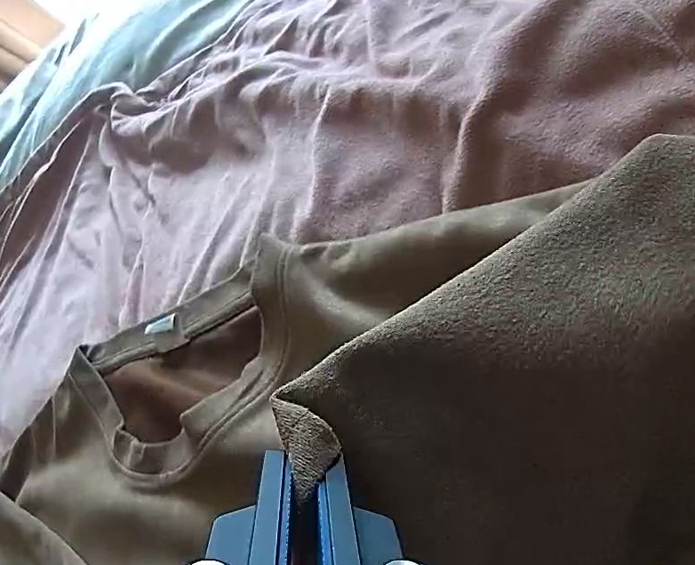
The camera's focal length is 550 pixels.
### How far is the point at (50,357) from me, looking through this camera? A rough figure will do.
18 inches.

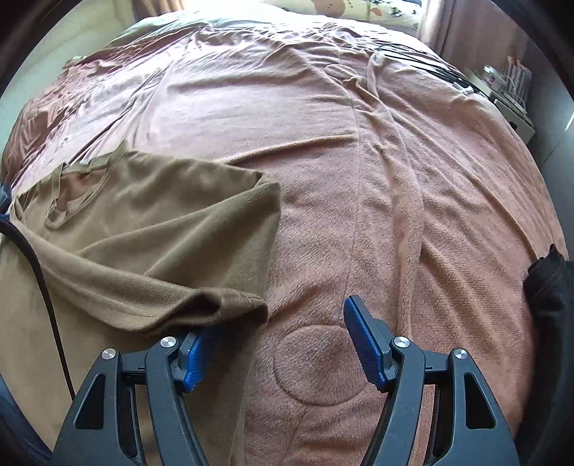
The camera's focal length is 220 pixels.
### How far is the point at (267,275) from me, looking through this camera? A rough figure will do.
5 inches.

